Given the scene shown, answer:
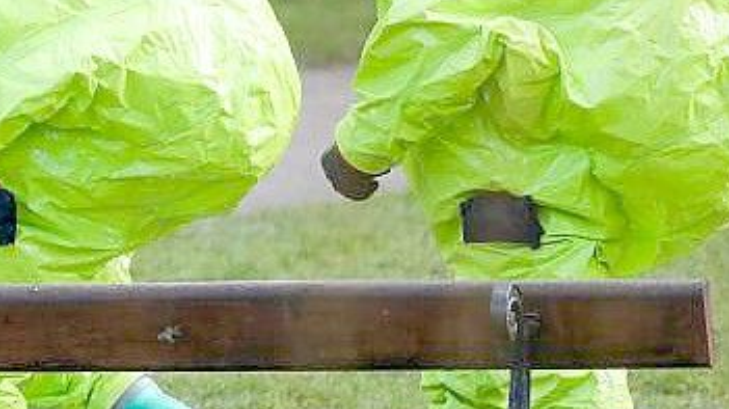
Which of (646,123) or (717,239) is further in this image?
(717,239)

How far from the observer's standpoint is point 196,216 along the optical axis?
11465 millimetres

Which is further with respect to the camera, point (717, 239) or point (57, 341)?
point (717, 239)

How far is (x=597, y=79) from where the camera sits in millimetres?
10522

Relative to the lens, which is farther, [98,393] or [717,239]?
[717,239]

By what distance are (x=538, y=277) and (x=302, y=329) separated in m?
1.20

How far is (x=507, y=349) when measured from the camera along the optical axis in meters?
9.47

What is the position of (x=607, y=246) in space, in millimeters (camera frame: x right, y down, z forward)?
(433, 74, 10901)

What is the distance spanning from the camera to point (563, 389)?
1070 cm

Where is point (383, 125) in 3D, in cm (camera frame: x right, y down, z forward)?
(3, -14, 1061)

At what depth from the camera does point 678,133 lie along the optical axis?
34.7ft

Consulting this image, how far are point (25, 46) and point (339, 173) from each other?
0.61 m

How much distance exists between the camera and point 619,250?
1098 cm

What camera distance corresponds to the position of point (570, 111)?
415 inches

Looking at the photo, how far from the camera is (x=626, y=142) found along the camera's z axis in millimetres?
10579

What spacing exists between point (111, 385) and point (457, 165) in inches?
43.7

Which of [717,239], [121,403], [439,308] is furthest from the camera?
[717,239]

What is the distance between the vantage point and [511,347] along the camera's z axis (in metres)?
9.46

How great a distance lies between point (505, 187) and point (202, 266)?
689 cm

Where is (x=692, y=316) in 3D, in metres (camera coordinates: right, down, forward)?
(0.50, 0.17, 9.29)

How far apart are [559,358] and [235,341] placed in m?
0.53

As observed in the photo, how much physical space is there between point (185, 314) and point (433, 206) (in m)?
1.36

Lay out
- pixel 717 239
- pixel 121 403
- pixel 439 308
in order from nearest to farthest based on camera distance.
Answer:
pixel 439 308
pixel 121 403
pixel 717 239
